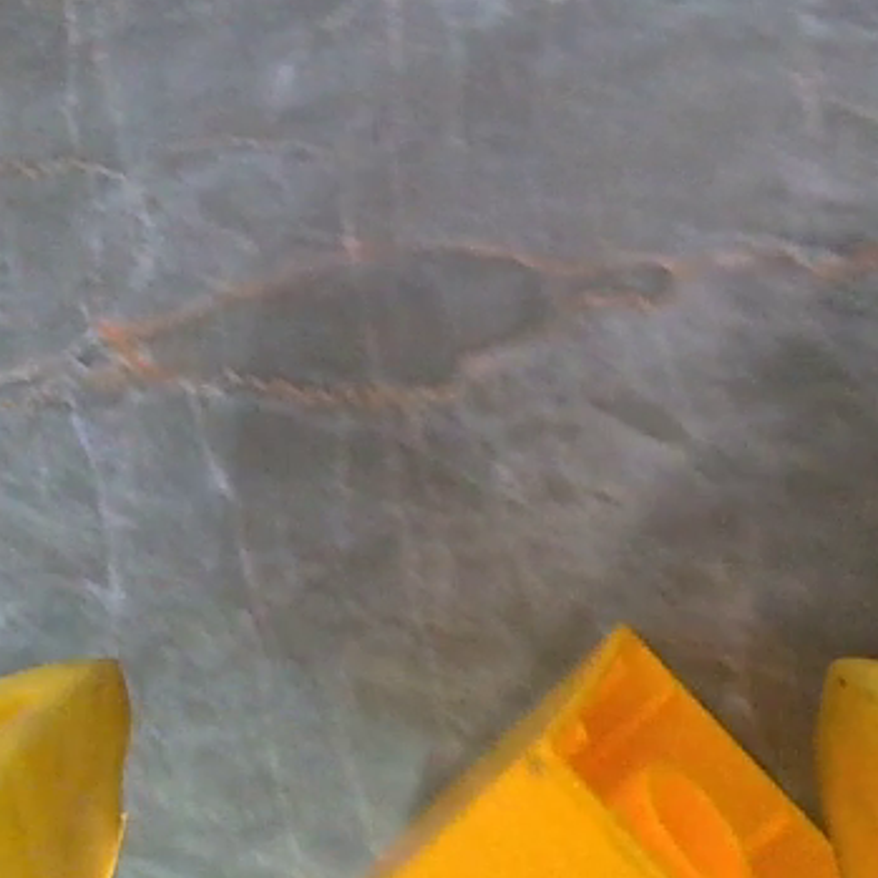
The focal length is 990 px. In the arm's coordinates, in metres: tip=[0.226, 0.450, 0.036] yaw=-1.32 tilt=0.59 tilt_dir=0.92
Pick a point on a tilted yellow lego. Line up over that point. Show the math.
Tilted yellow lego: at (600, 841)
Where the gripper would land: (527, 661)
Gap right in the image ≈ 0.014 m
Gap up in the image ≈ -0.006 m
Image right, in the arm's axes = (cos(yaw), sin(yaw)) = (cos(-1.32), sin(-1.32)) = (0.248, -0.969)
Image up, in the arm's axes = (-sin(yaw), cos(yaw)) = (0.969, 0.248)
Move = gap right × image right + gap up × image up = 0.014 × (0.248, -0.969) + (-0.006) × (0.969, 0.248) = (-0.002, -0.015) m
New position = tip + move = (0.226, 0.450) + (-0.002, -0.015) = (0.224, 0.435) m
Length of the move = √((-0.002)² + (-0.015)²) = 0.015 m
Lined up before moving (within 0.02 m)? 0.015 < 0.02, so yes
